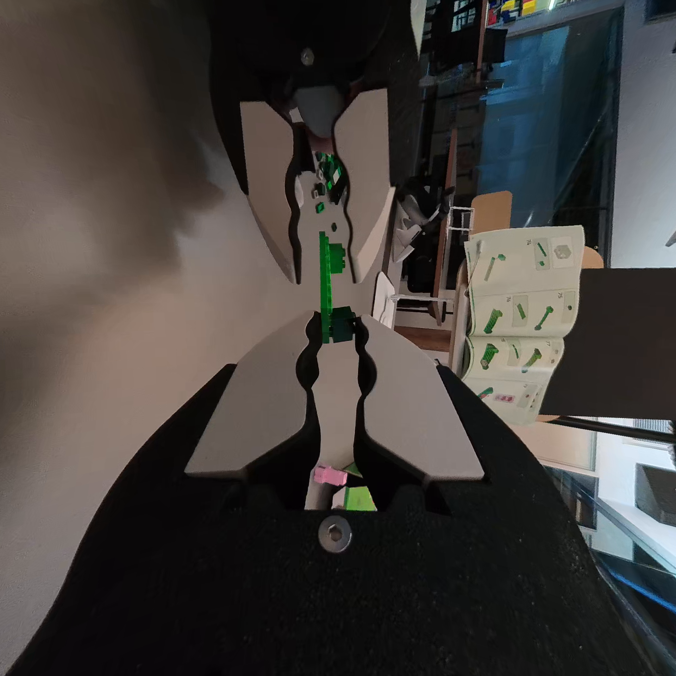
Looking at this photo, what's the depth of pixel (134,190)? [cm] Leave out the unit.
14.4

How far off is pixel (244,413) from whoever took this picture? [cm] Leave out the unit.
7.6

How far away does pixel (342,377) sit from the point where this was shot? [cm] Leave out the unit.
43.9

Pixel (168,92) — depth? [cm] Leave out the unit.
15.4

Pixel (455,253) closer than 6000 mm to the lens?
yes

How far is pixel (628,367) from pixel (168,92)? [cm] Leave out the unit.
74.3

